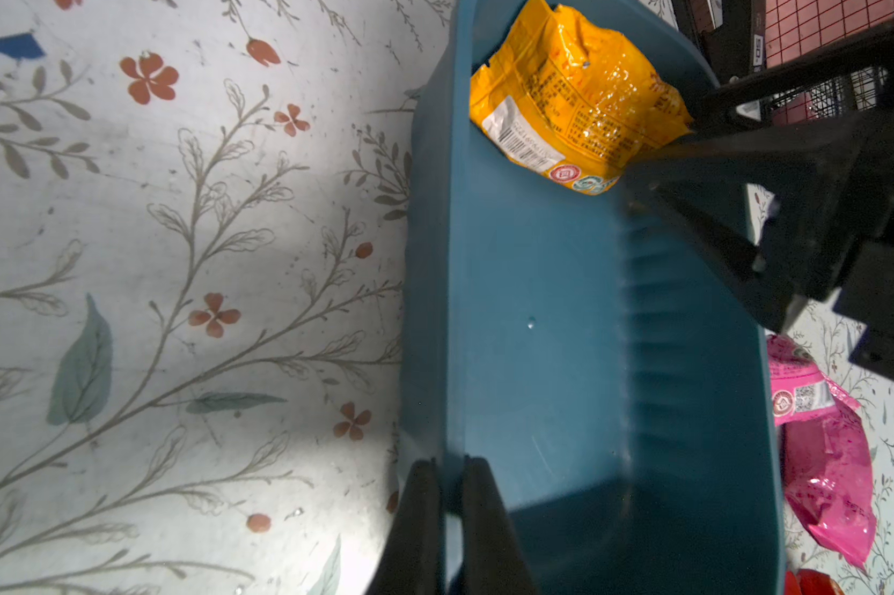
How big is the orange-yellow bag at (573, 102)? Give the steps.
Real span ≈ 8.3 cm
Opposite edges: (500, 48), (639, 151)
Span in the image = √((639 - 500)² + (151 - 48)²) = 173 px
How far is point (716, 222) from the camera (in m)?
0.17
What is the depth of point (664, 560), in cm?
16.4
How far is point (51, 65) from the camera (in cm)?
11.0
